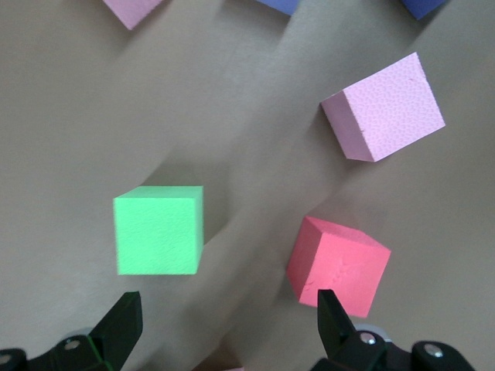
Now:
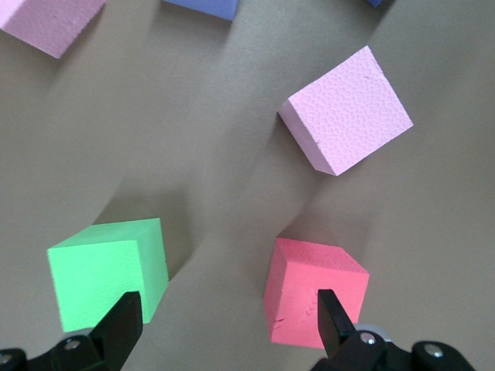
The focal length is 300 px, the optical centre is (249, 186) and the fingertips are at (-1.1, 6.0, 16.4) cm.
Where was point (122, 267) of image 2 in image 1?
[178, 221]
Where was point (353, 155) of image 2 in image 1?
[391, 145]
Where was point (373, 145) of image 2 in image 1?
[409, 139]
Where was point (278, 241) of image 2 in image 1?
[307, 218]
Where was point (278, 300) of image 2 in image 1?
[310, 266]
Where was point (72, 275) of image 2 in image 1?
[133, 224]
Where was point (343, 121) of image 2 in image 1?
[386, 115]
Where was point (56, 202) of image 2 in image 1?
[111, 160]
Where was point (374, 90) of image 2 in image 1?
[416, 92]
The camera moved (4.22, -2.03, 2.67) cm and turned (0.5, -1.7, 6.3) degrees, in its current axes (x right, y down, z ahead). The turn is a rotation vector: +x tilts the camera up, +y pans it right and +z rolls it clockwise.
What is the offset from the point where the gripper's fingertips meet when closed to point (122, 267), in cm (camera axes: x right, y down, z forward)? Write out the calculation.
In image 1: (178, 221)
Lens distortion: small
Without the rotation = (178, 221) rotated by (-0.5, 1.7, -6.3) degrees = (192, 230)
Disparity in x = 192 - 122 = 70 px
Pixels from centre = 192 - 249 = -57 px
Depth = (focal length × move right - pixels from centre × move ahead) / disparity = (300 × 4.22 - (-57) × 2.67) / 70 = (1266 - (-152.19)) / 70 = 1418.19 / 70 = 20.3 cm
Right of the camera = (x - centre x) × depth / focal length = (122 - 249) × 20.3 / 300 = -8.6 cm
Down from the camera = (y - centre y) × depth / focal length = (267 - 186) × 20.3 / 300 = 5.5 cm
From the fingertips = (right, down, depth) - fingertips = (-8.6, 5.5, 20.3) - (-1.1, 6.0, 16.4) = (-7.5, -0.5, 3.9) cm
Between the fingers? no
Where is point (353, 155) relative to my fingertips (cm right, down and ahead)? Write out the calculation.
In image 1: (391, 145)
Lens distortion: small
Without the rotation = (391, 145) rotated by (-0.5, 1.7, -6.3) degrees = (397, 131)
Disparity in x = 397 - 353 = 44 px
Pixels from centre = 397 - 249 = 148 px
Depth = (focal length × move right - pixels from centre × move ahead) / disparity = (300 × 4.22 - 148 × 2.67) / 44 = (1266 - 395.16) / 44 = 870.84 / 44 = 19.8 cm
Right of the camera = (x - centre x) × depth / focal length = (353 - 249) × 19.8 / 300 = 6.9 cm
Down from the camera = (y - centre y) × depth / focal length = (155 - 186) × 19.8 / 300 = -2.0 cm
From the fingertips = (right, down, depth) - fingertips = (6.9, -2.0, 19.8) - (-1.1, 6.0, 16.4) = (8.0, -8.0, 3.4) cm
Between the fingers? no
